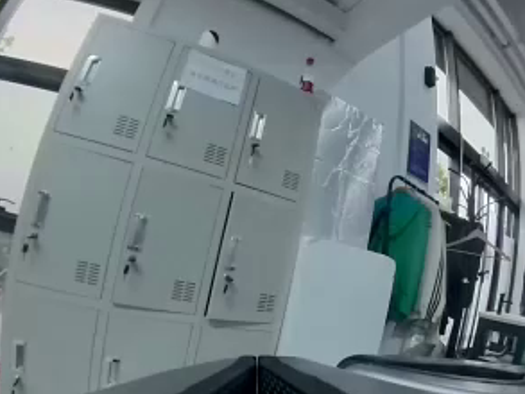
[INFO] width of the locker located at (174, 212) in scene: 25.5 cm
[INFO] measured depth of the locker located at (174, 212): 80.2 cm
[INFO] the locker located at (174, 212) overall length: 42.0 cm
